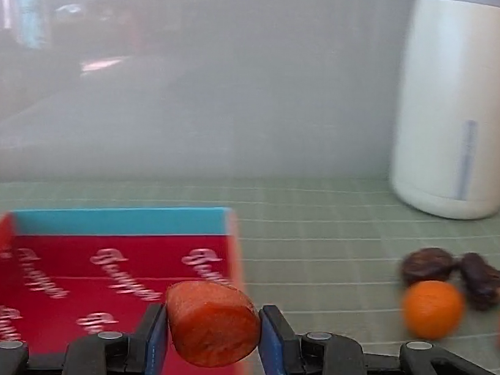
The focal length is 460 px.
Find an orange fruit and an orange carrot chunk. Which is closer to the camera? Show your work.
Orange fruit: at (433, 306), depth ≈ 24.6 cm
Orange carrot chunk: at (215, 328), depth ≈ 12.9 cm
Depths: 12.9 < 24.6
Closer to the camera: orange carrot chunk
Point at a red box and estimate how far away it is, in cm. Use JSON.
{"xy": [52, 276], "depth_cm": 33.0}
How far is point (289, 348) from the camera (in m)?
0.105
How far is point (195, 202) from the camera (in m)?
0.456
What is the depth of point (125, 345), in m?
0.102
